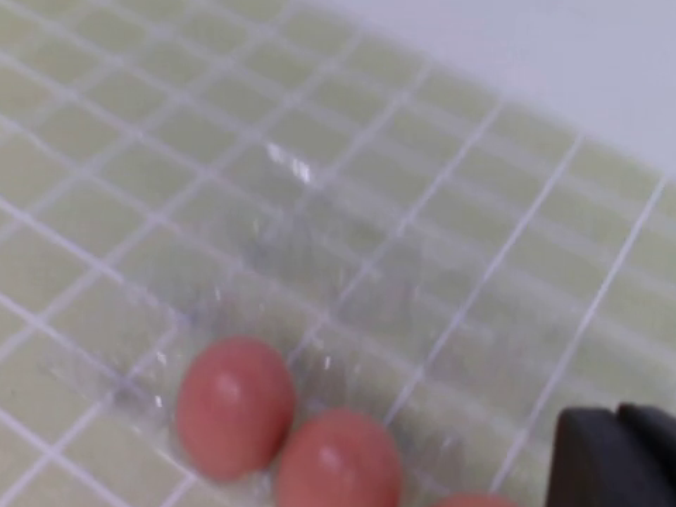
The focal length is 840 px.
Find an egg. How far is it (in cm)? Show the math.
Pixel: (340, 475)
Opposite edges: (275, 484), (402, 484)
Apparent span = 402 − 275 = 127 px
Actual span ≈ 4.4 cm
Distance from the camera = focal length × actual span / apparent span = 840 × 4.4 / 127 = 29.1 cm
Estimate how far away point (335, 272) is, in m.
0.400
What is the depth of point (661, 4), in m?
0.408
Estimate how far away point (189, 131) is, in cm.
44.7
